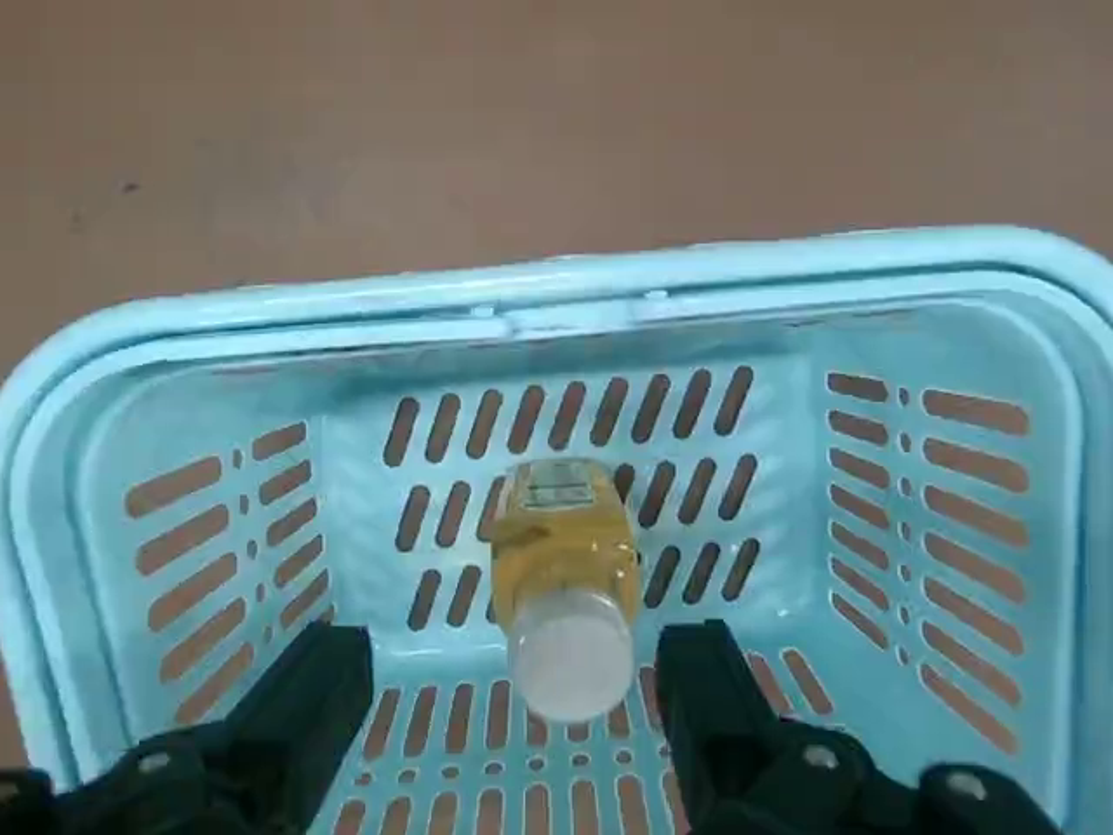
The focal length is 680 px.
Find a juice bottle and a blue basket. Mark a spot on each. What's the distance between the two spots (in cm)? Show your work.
Juice bottle: pixel (560, 574), depth ≈ 23.0 cm
Blue basket: pixel (522, 313), depth ≈ 17.9 cm
Gap across the image ≈ 8.1 cm
Depth gap = 23.0 - 17.9 = 5.1 cm
Total distance = sqrt(gap across the image^2 + depth gap^2) = sqrt(8.1^2 + 5.1^2) = 9.6 cm
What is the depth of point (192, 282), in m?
0.339
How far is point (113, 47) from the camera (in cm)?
31.9
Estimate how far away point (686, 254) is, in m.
0.168
